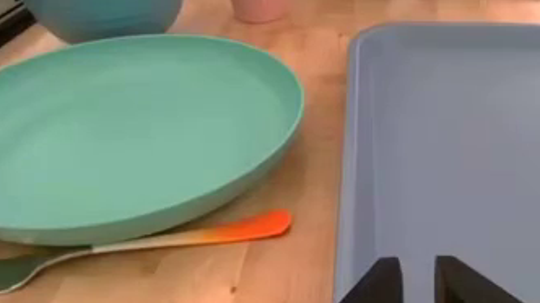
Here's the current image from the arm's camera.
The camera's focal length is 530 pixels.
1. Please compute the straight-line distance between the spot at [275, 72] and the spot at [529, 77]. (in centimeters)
~23.9 centimeters
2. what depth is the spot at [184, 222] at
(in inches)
Roughly 12.4 inches from the viewpoint.
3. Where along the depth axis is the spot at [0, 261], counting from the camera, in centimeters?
It's about 32.3 centimeters away.
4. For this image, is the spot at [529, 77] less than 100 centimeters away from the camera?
Yes.
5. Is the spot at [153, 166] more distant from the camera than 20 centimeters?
Yes.
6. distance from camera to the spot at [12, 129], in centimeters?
Its depth is about 42.7 centimeters.
